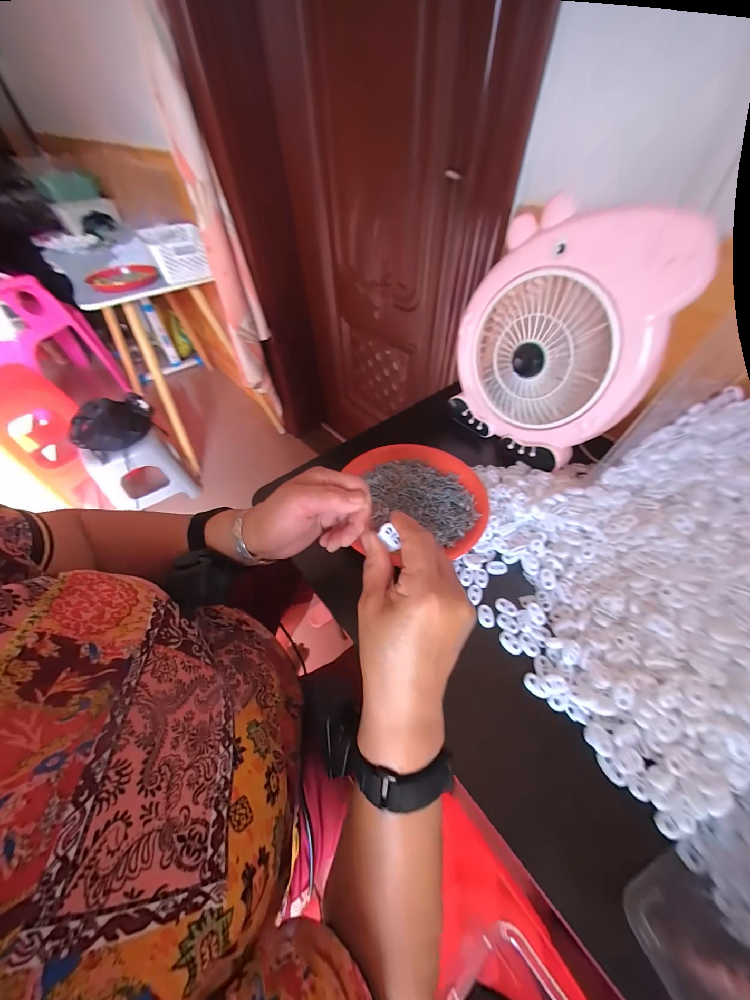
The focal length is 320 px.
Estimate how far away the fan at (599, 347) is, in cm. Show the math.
Edges: (673, 210), (527, 463)
True span ≈ 36.5 cm
Span in the image = √((673 - 527)² + (463 - 210)²) = 292 px
Depth = focal length · true span / span in the image = 320 · 36.5 / 292 = 40.0 cm
